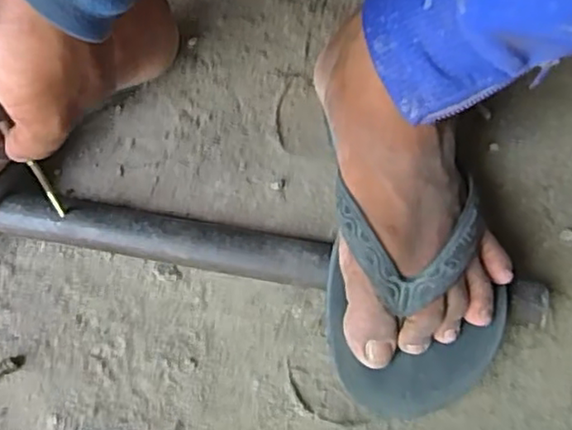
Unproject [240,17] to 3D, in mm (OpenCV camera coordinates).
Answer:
(-36, -153, 506)

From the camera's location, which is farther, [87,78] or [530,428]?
[530,428]

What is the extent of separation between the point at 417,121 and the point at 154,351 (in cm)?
22.0

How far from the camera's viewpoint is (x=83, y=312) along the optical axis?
1.427 feet

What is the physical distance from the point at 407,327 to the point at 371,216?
0.066m

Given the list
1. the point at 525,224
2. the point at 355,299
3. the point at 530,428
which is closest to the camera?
the point at 355,299

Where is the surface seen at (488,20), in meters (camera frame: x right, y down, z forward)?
(0.095, -0.091, 0.310)

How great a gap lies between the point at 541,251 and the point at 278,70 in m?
0.226

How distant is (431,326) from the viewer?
0.369 metres

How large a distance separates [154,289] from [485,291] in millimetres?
211

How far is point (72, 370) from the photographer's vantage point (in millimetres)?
421

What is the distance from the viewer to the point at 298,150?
46.9 centimetres

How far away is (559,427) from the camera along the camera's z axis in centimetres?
41.1

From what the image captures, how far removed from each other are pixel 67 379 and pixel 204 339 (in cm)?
9.1

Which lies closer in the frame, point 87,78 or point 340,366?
point 87,78

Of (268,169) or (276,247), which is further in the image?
(268,169)

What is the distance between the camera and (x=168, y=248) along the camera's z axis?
41.7 centimetres

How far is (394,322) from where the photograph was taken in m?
0.369

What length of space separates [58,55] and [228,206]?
21.0 centimetres

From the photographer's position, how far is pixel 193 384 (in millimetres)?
418

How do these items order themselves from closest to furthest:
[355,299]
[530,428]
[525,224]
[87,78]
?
[87,78]
[355,299]
[530,428]
[525,224]

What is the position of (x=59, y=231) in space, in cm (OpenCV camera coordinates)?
(-14.7, 1.0, 42.2)

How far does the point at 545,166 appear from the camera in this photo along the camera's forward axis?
0.467 metres
